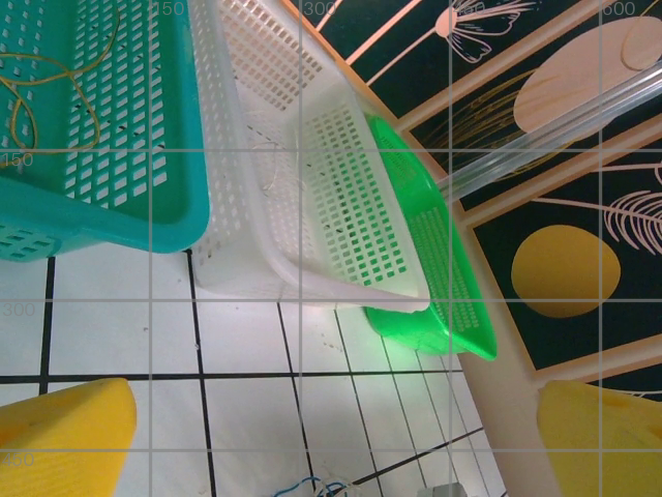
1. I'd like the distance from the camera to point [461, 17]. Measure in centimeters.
Roughly 54.6cm.
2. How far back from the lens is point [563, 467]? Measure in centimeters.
About 8.5cm.
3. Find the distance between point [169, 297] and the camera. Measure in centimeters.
Depth: 29.4cm.
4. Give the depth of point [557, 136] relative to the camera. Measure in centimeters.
Somewhere near 80.5cm.
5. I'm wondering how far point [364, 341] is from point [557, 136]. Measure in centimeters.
approx 61.2cm
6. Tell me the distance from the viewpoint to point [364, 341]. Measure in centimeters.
Roughly 49.9cm from the viewpoint.
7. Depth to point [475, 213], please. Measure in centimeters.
It's 88.6cm away.
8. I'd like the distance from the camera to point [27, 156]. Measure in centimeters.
Estimated at 24.1cm.
